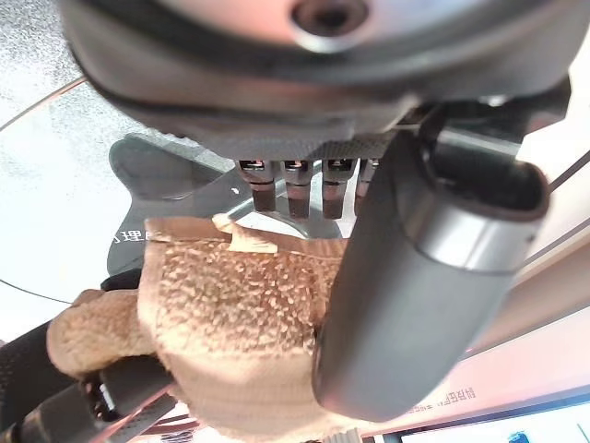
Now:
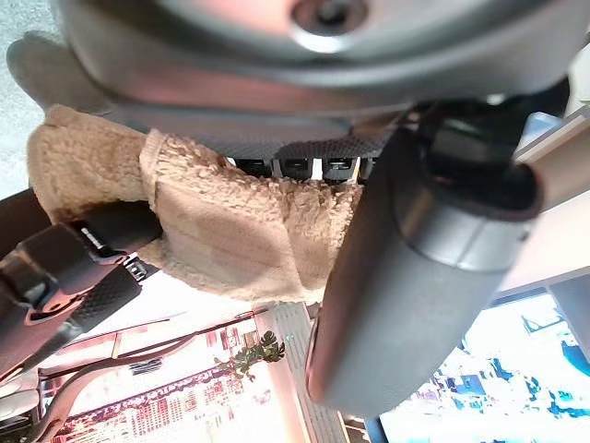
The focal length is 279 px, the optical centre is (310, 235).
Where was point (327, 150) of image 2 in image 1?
on the gripper
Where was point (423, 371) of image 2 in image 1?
on the gripper
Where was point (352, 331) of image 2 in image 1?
on the gripper
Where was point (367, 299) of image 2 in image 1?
on the gripper
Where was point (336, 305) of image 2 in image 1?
on the gripper
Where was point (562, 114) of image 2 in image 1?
on the gripper
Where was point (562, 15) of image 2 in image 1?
on the gripper
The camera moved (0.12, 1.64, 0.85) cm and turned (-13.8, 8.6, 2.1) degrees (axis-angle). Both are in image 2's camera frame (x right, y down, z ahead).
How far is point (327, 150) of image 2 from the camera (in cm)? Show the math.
In image 1: it moves with the camera, so can't triangulate
Depth ≈ 8.3 cm
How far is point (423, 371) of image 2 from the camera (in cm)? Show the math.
In image 1: it moves with the camera, so can't triangulate
Depth ≈ 8.2 cm
